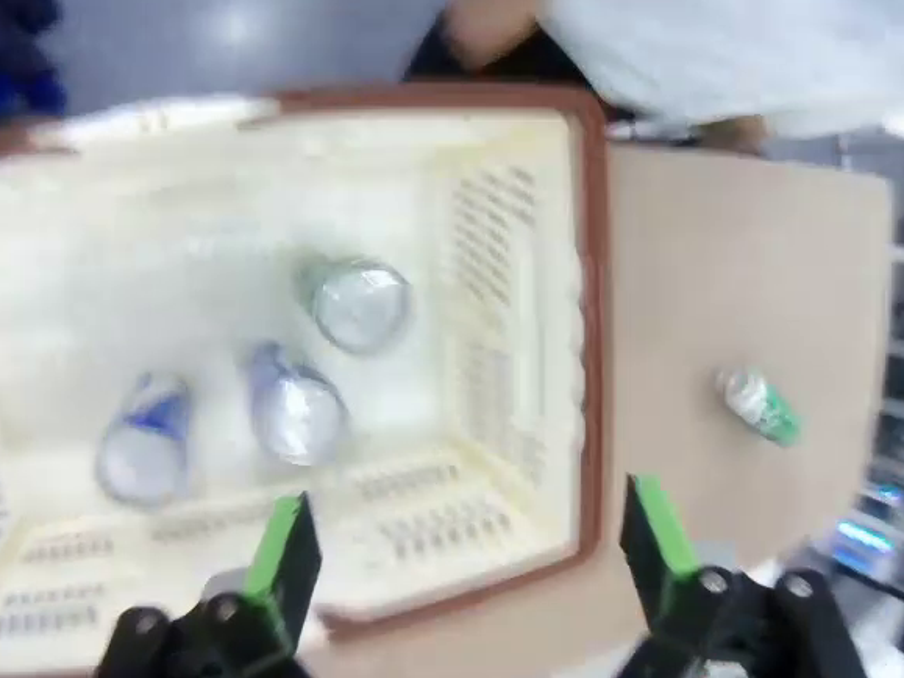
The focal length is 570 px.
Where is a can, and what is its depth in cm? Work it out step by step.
Position in the image: (358, 300)
Edge pixels: (349, 351), (355, 258)
Apparent span = √((355 - 349)² + (351 - 258)²) = 93 px
Physical span ≈ 4.9 cm
Depth = focal length · physical span / apparent span = 570 · 4.9 / 93 = 30.0 cm
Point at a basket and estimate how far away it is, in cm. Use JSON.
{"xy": [117, 242], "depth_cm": 35.0}
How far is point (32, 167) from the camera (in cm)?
18.3
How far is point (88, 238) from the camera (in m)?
0.341
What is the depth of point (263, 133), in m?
0.217
